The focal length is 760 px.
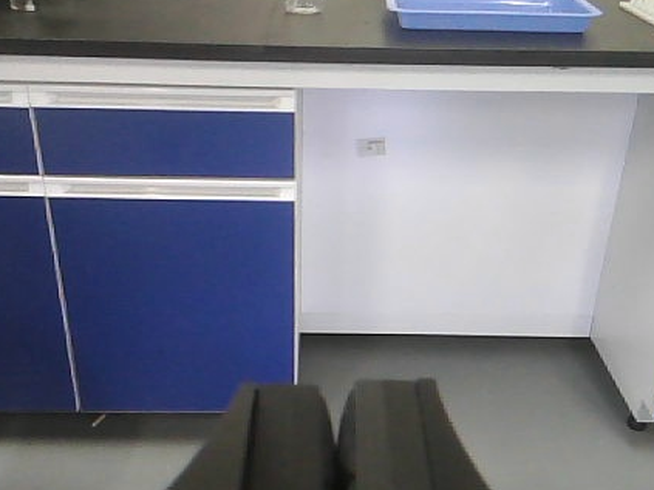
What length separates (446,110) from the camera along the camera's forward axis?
1.485m

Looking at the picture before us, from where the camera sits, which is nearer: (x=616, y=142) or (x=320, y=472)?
(x=320, y=472)

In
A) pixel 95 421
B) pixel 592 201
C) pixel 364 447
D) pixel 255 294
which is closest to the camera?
pixel 364 447

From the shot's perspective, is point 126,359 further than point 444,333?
No

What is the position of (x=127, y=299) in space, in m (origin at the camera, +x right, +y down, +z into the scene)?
(-0.329, 0.090, 1.263)

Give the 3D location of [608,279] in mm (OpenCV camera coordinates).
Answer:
(591, 72, 1601)

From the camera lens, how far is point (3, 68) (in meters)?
1.087

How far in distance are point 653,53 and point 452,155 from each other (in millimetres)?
512

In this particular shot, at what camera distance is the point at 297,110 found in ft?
3.747

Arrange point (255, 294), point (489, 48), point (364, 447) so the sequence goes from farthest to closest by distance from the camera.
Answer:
point (255, 294) > point (489, 48) > point (364, 447)

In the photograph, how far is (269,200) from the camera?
3.906ft

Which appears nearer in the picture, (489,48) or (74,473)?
(489,48)

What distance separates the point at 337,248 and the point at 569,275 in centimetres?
50.7

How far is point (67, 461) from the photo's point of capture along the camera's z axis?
136.3cm

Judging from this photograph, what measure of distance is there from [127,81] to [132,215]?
0.216 m

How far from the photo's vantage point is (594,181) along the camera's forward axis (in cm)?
155.1

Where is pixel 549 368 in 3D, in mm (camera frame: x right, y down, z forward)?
(482, 268, 1651)

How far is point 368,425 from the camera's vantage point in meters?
0.097

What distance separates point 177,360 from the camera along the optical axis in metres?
1.315

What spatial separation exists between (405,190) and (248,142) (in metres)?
0.496

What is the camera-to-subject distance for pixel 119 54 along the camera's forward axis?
3.516 ft

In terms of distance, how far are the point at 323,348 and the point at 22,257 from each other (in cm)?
69.8

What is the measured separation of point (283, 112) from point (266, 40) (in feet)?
0.349
